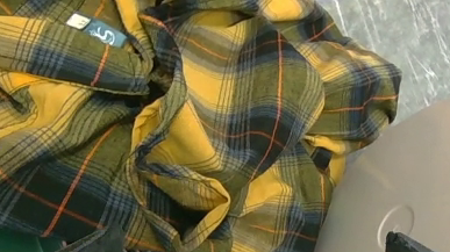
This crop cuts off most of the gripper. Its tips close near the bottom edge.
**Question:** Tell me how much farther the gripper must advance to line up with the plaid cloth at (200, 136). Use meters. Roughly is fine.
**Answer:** 0.12 meters

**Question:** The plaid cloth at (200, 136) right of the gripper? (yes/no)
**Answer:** no

